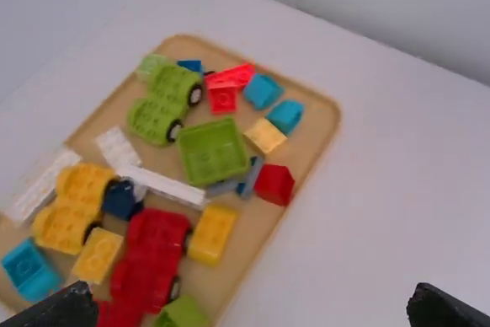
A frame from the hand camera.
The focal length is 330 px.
<question>Using only one horizontal arrow key, which one, left or right, walks a crosshair from the green block seen at (x=212, y=149) onto the yellow studded plastic block seen at (x=102, y=247)?</question>
<answer>left</answer>
<question>If this photo were rotated 90 degrees counterclockwise, would the yellow studded plastic block seen at (x=102, y=247) end up above or below the green block seen at (x=212, y=149)?</question>
<answer>below</answer>
